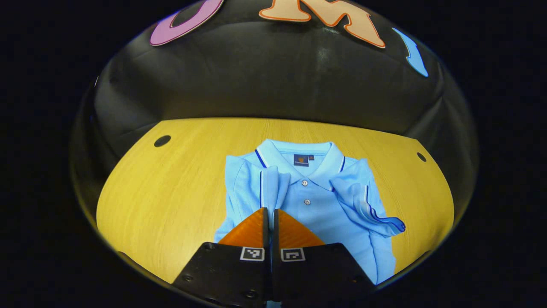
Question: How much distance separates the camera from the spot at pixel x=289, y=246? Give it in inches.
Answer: 2.9 inches

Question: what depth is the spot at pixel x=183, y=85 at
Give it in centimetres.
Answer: 26.2 centimetres

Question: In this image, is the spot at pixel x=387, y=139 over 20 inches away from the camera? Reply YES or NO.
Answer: NO

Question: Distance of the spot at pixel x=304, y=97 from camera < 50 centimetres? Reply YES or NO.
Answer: YES

